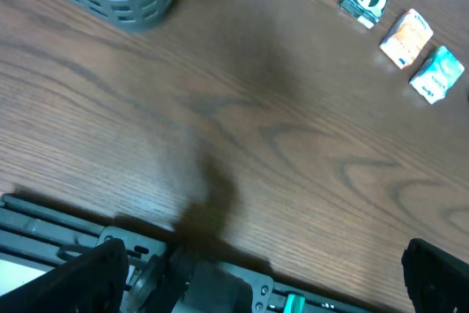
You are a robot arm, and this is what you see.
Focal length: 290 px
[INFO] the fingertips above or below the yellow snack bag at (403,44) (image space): Below.
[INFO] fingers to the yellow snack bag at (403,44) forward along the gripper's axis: 383mm.
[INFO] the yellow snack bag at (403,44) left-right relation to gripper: Right.
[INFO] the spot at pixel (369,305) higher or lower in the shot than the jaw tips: Lower.
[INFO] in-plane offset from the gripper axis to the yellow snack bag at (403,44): Right: 209mm, up: 34mm.
